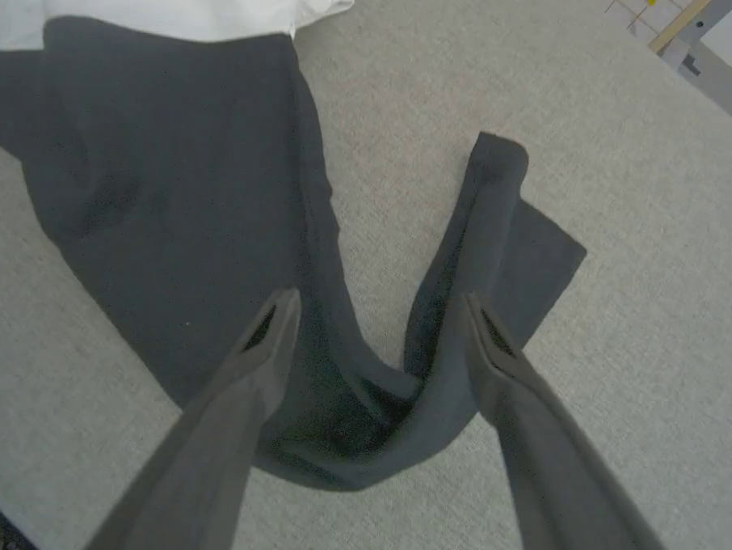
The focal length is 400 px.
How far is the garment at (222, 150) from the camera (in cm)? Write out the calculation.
True size ≈ 16.0 cm
Edges: (130, 344), (279, 33)
Apparent size = √((279 − 130)² + (344 − 33)²) = 345 px
Distance from the camera = focal length × true size ÷ apparent size = 400 × 16.0 ÷ 345 = 18.6 cm
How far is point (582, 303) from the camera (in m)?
0.215
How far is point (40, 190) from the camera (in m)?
0.182
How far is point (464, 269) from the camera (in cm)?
19.9
